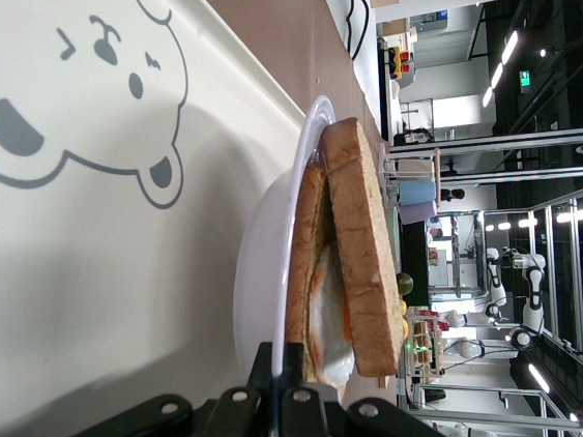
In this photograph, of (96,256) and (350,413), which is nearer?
(350,413)

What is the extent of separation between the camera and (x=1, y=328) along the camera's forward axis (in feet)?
0.374

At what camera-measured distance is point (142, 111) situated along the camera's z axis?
0.178 meters

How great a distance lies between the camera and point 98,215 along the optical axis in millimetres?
151

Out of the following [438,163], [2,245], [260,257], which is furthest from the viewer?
[438,163]

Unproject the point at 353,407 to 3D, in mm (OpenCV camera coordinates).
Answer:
(18, 54, 112)

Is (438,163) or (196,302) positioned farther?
(438,163)

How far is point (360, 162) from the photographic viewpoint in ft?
0.653

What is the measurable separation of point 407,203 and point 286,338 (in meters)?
1.133

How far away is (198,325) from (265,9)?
268 mm

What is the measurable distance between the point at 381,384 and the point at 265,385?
2.979ft

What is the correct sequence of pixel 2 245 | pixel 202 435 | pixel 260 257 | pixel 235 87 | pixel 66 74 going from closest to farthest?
pixel 202 435 < pixel 2 245 < pixel 66 74 < pixel 260 257 < pixel 235 87

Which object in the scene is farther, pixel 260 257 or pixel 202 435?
pixel 260 257

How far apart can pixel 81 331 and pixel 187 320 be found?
2.60 inches

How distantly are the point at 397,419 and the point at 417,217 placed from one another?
120.5 cm

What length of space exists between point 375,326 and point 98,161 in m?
0.134

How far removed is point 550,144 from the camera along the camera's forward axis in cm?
125.2

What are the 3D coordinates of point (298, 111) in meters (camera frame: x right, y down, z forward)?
(0.007, -0.100, 0.377)

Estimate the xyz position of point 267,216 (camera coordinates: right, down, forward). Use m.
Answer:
(-0.010, -0.001, 0.179)

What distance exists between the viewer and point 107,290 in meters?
0.152

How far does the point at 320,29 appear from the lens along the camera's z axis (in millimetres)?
540

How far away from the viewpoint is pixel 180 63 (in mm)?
209

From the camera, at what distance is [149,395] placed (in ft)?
0.555
